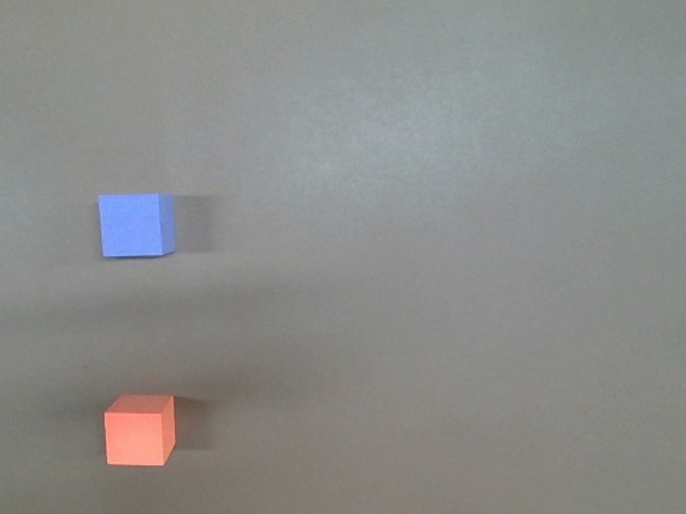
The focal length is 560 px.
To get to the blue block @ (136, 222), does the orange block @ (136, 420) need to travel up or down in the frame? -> up
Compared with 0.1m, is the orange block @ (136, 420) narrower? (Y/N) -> Y
